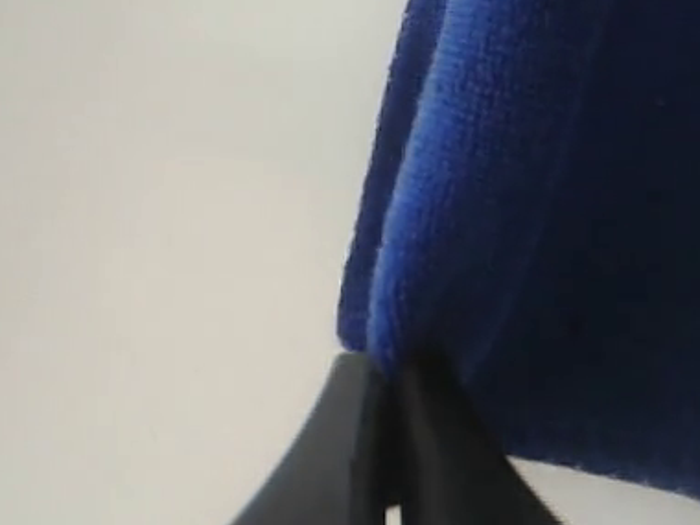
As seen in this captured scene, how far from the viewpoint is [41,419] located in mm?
307

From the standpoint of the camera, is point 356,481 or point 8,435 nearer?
point 356,481

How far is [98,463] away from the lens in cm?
28.5

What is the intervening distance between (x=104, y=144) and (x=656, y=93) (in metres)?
0.196

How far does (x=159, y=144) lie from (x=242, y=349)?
2.87 inches

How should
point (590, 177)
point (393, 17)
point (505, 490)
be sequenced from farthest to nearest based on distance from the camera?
point (393, 17)
point (590, 177)
point (505, 490)

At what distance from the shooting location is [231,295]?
0.254 metres

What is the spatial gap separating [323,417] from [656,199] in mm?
83

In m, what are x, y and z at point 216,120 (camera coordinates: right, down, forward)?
(-0.039, -0.041, 0.263)

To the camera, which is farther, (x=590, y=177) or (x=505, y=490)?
(x=590, y=177)

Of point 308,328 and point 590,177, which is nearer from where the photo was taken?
point 590,177

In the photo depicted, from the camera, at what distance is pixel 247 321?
0.249 meters

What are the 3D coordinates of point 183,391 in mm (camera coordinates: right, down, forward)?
(-47, 36, 264)

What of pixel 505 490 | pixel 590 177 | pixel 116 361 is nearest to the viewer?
pixel 505 490

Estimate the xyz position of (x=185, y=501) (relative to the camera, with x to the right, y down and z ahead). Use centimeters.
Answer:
(-4.5, 6.5, 25.9)

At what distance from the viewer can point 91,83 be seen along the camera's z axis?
0.305 meters

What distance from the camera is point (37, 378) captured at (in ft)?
1.019

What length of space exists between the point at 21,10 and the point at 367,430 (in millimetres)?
295

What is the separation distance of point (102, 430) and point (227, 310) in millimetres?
64

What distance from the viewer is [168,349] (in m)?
0.269

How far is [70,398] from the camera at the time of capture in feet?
0.978

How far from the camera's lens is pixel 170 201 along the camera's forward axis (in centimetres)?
27.4

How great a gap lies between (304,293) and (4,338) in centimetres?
14.3
